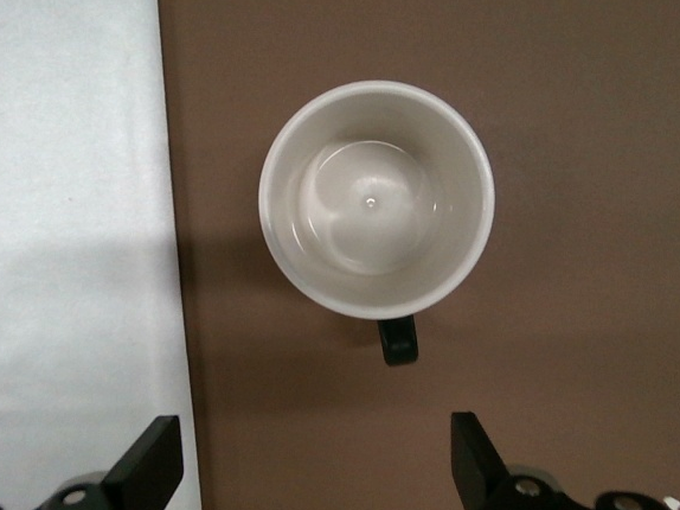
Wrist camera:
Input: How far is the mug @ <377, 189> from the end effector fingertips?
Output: About 14.6 cm
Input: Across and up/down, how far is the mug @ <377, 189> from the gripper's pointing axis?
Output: 2.9 cm right, then 8.4 cm up
